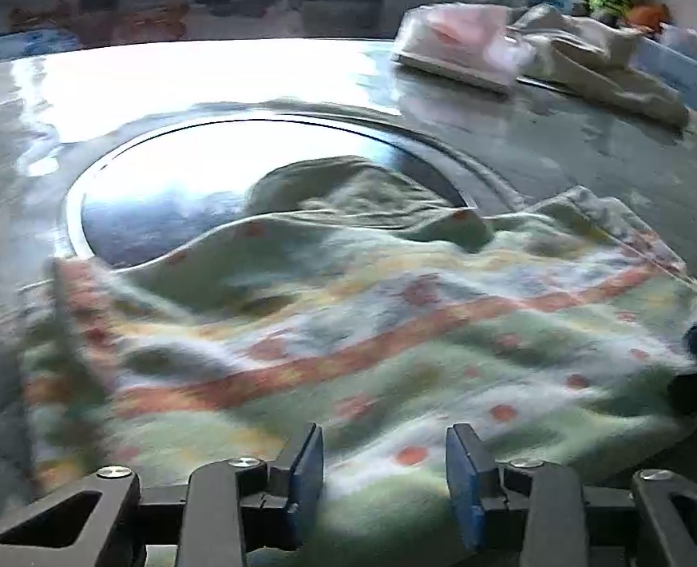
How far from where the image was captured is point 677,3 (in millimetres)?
1688

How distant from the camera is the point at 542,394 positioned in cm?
19.3

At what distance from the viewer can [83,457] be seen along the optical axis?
0.164 meters

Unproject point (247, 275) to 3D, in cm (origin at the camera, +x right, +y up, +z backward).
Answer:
(-4.1, 0.3, -24.0)

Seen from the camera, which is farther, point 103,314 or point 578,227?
point 578,227

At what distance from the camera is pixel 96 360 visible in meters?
0.188

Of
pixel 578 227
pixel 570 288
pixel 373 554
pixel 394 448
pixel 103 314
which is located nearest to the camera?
pixel 373 554

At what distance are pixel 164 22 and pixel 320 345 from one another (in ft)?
5.656

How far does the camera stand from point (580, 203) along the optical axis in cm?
33.4

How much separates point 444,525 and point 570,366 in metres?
0.089

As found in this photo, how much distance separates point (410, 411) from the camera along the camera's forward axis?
0.187 metres

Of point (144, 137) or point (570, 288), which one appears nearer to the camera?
point (570, 288)

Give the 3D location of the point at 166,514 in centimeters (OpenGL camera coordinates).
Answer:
(-3.1, -3.9, -9.2)

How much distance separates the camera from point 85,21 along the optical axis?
1.556 metres

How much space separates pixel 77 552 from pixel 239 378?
4.88 inches

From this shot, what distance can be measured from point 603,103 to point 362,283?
490mm

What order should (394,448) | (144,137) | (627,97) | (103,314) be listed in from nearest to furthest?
1. (394,448)
2. (103,314)
3. (144,137)
4. (627,97)

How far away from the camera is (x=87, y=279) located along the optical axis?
0.214 m

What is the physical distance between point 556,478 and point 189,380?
0.128 m

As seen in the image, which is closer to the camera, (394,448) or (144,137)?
(394,448)

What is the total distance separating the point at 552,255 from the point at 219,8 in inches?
66.48

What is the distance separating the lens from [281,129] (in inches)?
16.13

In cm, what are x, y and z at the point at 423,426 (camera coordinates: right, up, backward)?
(2.3, -4.4, -18.0)
